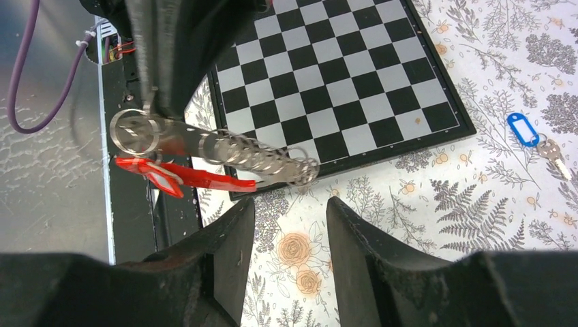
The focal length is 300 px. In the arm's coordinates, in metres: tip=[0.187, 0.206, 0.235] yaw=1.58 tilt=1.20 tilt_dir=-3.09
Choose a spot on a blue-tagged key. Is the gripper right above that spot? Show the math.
Blue-tagged key: at (524, 132)
Going straight down, the gripper lands at: (314, 239)
Error right in the picture ≈ 0.271 m
Error up in the picture ≈ 0.129 m
Picture right, in the arm's axes = (cos(yaw), sin(yaw)) = (cos(1.58), sin(1.58)) = (-0.009, 1.000)
Picture up, in the arm's axes = (-sin(yaw), cos(yaw)) = (-1.000, -0.009)
Move = error right * picture right + error up * picture up = 0.271 * (-0.009, 1.000) + 0.129 * (-1.000, -0.009) = (-0.131, 0.270) m
New position = tip + move = (0.187, 0.206) + (-0.131, 0.270) = (0.056, 0.476) m
Length of the move = sqrt((-0.131)^2 + 0.270^2) = 0.300 m
Lined up (within 0.02 m)? 0.300 >= 0.02, so no
